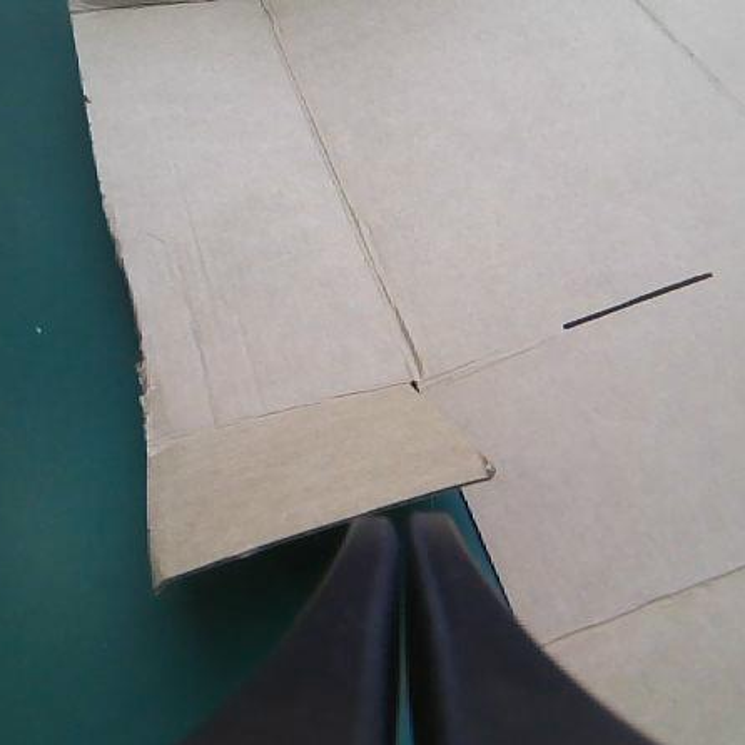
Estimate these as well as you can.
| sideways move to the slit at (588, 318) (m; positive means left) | -0.07 |
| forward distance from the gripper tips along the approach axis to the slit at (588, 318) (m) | 0.19 |
